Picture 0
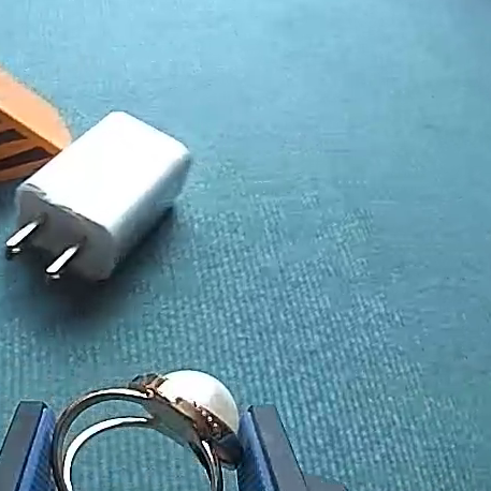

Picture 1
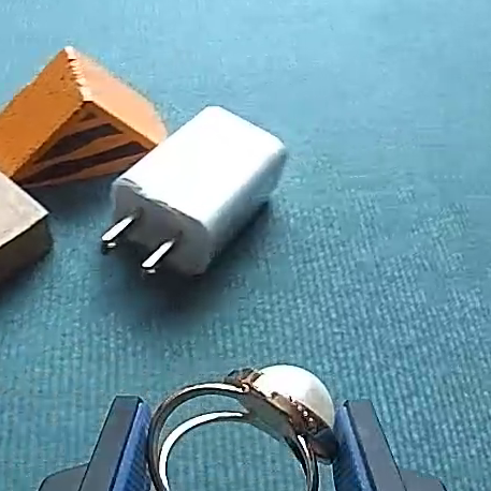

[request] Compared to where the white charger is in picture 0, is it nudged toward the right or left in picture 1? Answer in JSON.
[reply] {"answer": "right"}
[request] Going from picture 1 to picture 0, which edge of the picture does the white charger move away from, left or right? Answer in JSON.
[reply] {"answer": "right"}
